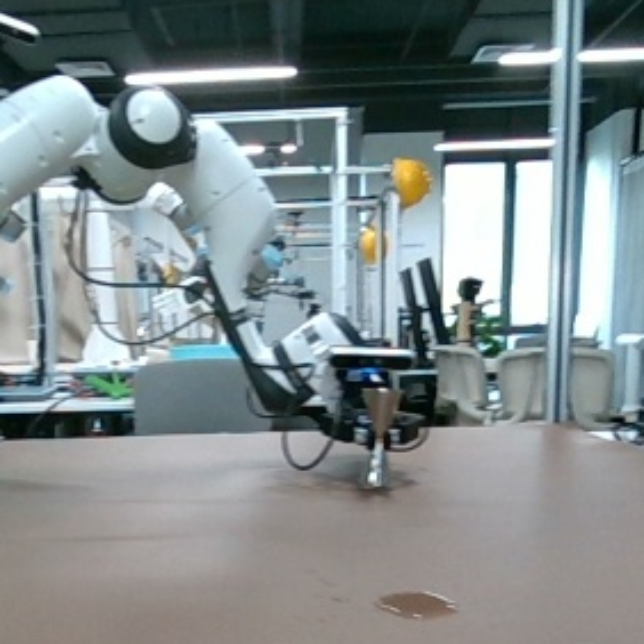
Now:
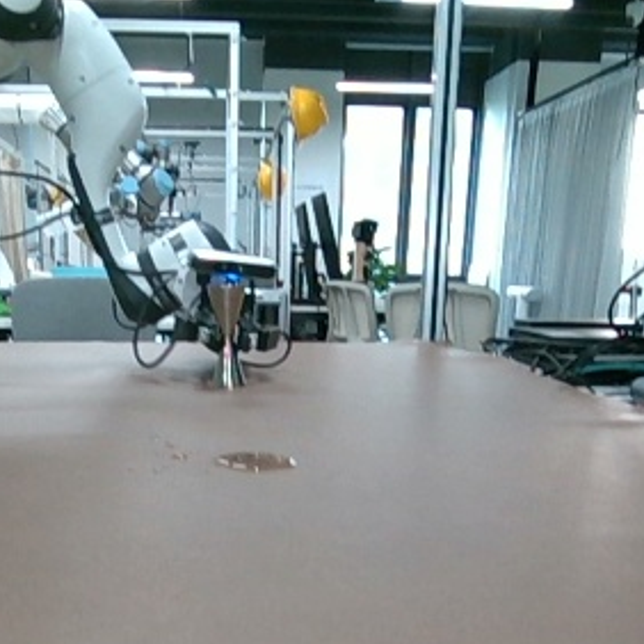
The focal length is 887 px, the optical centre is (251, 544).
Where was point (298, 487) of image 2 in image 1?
[465, 639]
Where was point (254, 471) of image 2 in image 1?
[417, 617]
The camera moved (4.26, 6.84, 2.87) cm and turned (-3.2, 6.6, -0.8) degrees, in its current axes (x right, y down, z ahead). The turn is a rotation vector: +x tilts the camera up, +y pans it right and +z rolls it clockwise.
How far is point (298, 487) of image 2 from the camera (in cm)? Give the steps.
Match in image 1: (465, 639)
Lens distortion: small
Without the rotation = (465, 639) rotated by (3.2, -6.6, 0.8) degrees = (358, 590)
Shift in y = 590 - 487 = 103 px
Pixels from centre = 590 - 544 = 46 px
Depth = (focal length * move down - pixels from centre * move ahead) / shift = (887 * 6.84 - 46 * 2.87) / 103 = (6067.08 - 132.02) / 103 = 5935.06 / 103 = 57.6 cm
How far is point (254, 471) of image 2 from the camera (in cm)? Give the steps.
Match in image 1: (417, 617)
Lens distortion: small
Without the rotation = (417, 617) rotated by (3.2, -6.6, 0.8) degrees = (312, 568)
Shift in y = 568 - 471 = 97 px
Pixels from centre = 568 - 544 = 24 px
Depth = (focal length * move down - pixels from centre * move ahead) / shift = (887 * 6.84 - 24 * 2.87) / 97 = (6067.08 - 68.88) / 97 = 5998.2 / 97 = 61.8 cm
